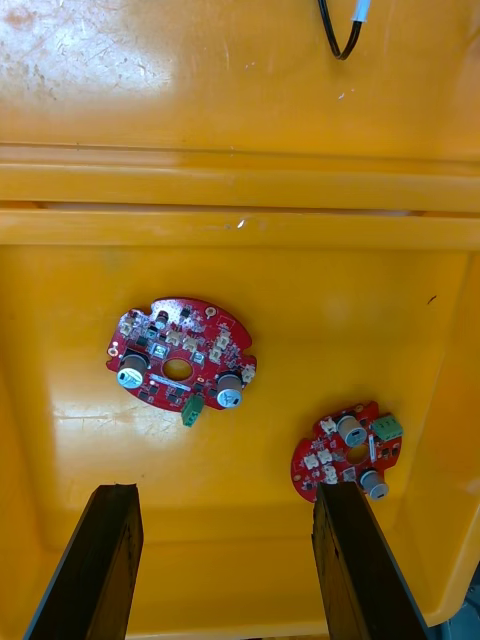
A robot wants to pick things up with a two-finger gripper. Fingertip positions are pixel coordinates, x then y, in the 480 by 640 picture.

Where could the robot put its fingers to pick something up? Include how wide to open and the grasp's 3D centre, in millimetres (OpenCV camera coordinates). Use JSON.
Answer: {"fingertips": [[138, 411], [265, 382]], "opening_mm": 89, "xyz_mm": [-20, 59, 266]}

